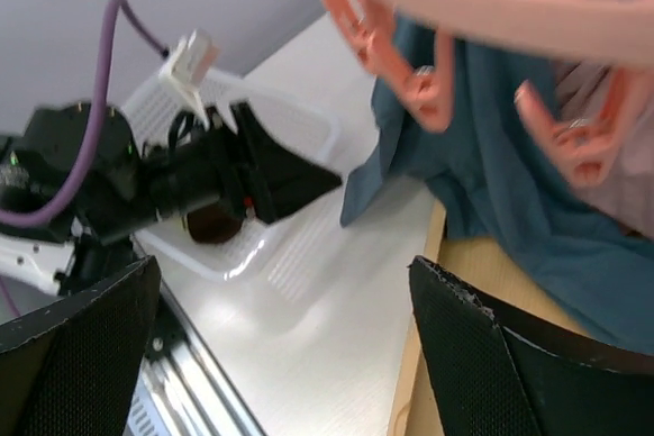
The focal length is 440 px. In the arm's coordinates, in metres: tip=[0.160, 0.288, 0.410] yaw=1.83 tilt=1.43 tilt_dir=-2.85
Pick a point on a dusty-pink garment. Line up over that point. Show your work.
Dusty-pink garment: at (625, 194)
Going straight down, the gripper lands at: (376, 410)
Gap right in the image ≈ 0.264 m
Gap up in the image ≈ 0.167 m
Image right, in the arm's axes = (cos(yaw), sin(yaw)) = (cos(1.83), sin(1.83)) = (-0.256, 0.967)
Image up, in the arm's axes = (-sin(yaw), cos(yaw)) = (-0.967, -0.256)
Move = gap right * image right + gap up * image up = 0.264 * (-0.256, 0.967) + 0.167 * (-0.967, -0.256) = (-0.229, 0.213) m
New position = tip + move = (0.160, 0.288) + (-0.229, 0.213) = (-0.069, 0.501) m
Length of the move = sqrt((-0.229)^2 + 0.213^2) = 0.313 m
Already lined up (within 0.02 m)? 0.313 >= 0.02, so no
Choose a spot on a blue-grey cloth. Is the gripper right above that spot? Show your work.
Blue-grey cloth: at (500, 189)
Going straight down, the gripper lands at: (376, 410)
Gap right in the image ≈ 0.147 m
Gap up in the image ≈ 0.173 m
Image right, in the arm's axes = (cos(yaw), sin(yaw)) = (cos(1.83), sin(1.83)) = (-0.256, 0.967)
Image up, in the arm's axes = (-sin(yaw), cos(yaw)) = (-0.967, -0.256)
Move = gap right * image right + gap up * image up = 0.147 * (-0.256, 0.967) + 0.173 * (-0.967, -0.256) = (-0.205, 0.098) m
New position = tip + move = (0.160, 0.288) + (-0.205, 0.098) = (-0.045, 0.386) m
Length of the move = sqrt((-0.205)^2 + 0.098^2) = 0.227 m
Lined up (within 0.02 m)? 0.227 >= 0.02, so no
